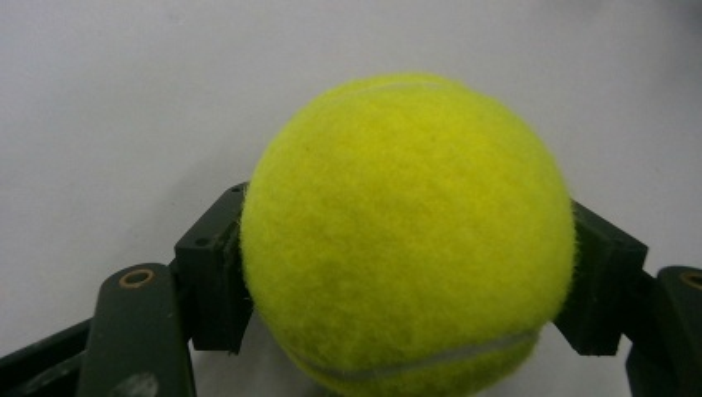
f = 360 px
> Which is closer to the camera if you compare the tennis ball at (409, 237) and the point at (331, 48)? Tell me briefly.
The tennis ball at (409, 237) is the nearer one.
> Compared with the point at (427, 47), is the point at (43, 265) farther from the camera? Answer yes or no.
no
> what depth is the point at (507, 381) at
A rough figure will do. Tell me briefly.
Its depth is about 10 cm.
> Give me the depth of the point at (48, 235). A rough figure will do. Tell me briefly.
Looks like 10 cm.
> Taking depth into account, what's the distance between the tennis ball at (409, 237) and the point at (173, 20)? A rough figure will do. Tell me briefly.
Best guess: 13 cm.
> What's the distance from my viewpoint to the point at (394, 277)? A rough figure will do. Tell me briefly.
5 cm, roughly.
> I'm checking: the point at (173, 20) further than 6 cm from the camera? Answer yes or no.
yes
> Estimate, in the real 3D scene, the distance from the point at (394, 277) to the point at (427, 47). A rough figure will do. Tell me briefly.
I'd say 12 cm.
